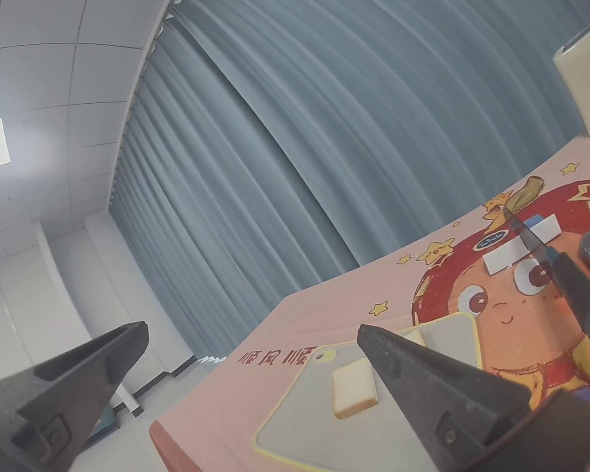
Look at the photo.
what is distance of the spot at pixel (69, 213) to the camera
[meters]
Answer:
Maybe 2.18 m.
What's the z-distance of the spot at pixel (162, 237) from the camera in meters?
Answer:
It's about 2.13 m away.
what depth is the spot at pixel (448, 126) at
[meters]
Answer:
Roughly 0.76 m from the viewpoint.
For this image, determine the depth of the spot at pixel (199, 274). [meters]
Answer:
It's about 2.00 m away.
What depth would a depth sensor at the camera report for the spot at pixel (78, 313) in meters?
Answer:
Maybe 1.99 m.
